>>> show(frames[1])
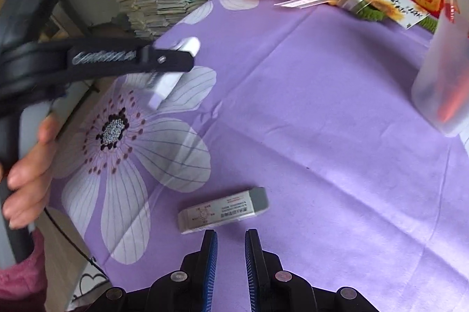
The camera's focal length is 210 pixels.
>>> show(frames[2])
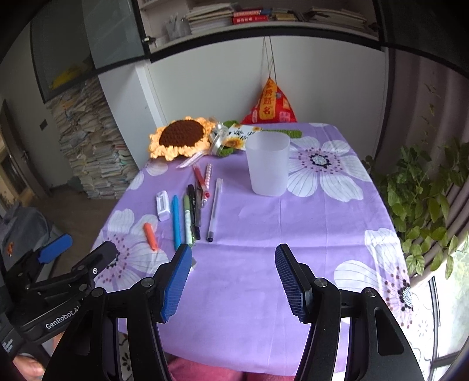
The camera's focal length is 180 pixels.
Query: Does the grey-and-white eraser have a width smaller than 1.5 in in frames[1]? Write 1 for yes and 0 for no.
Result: 1
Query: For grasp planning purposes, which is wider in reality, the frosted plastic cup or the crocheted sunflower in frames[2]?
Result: crocheted sunflower
